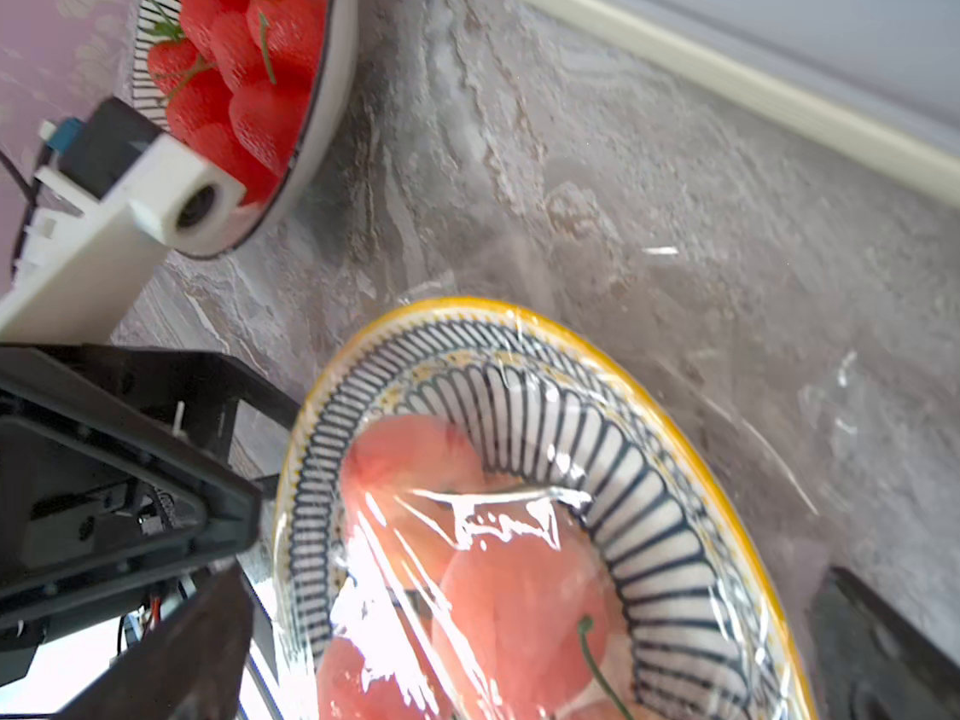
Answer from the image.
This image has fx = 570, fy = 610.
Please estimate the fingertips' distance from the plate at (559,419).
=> ~3.3 inches
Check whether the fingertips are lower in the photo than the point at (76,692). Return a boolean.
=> false
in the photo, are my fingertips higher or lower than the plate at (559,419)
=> lower
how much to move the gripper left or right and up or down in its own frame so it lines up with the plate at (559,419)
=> 0.4 inches to the right, 1.1 inches down
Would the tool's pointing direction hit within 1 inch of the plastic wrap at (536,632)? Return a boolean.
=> false
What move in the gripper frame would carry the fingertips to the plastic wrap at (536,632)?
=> 0.1 inches to the right, 2.1 inches down, 1.2 inches forward
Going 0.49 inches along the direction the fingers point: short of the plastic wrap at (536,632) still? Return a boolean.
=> true
